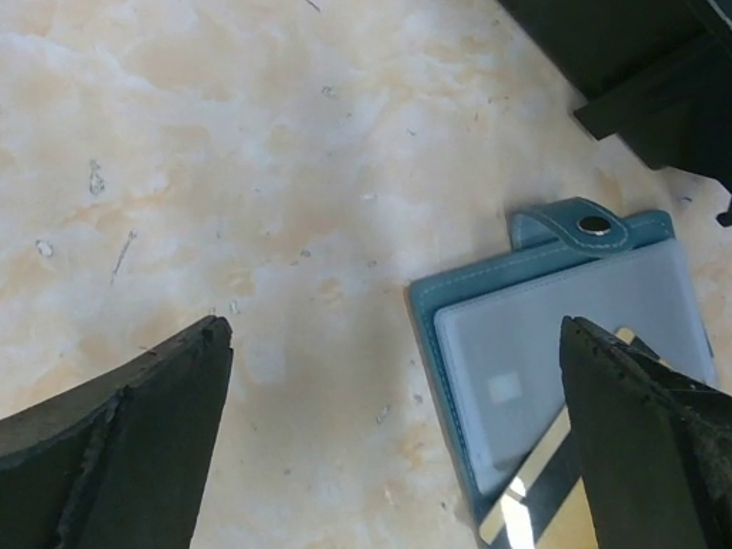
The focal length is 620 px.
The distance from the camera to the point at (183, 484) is 119 mm.
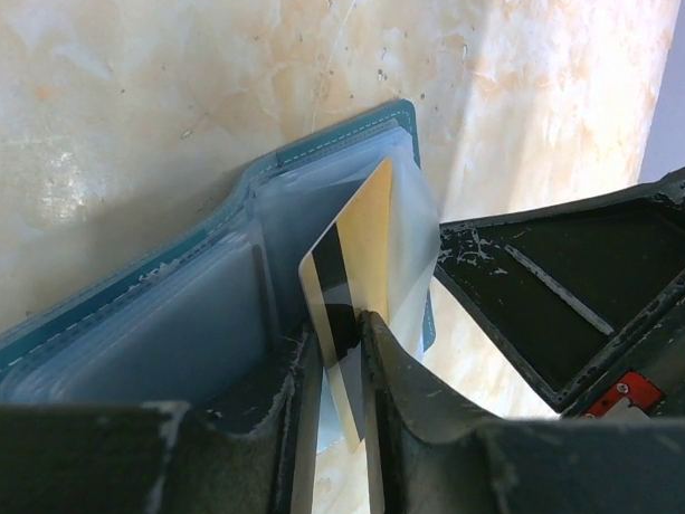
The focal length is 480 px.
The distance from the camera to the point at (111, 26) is 96 mm.
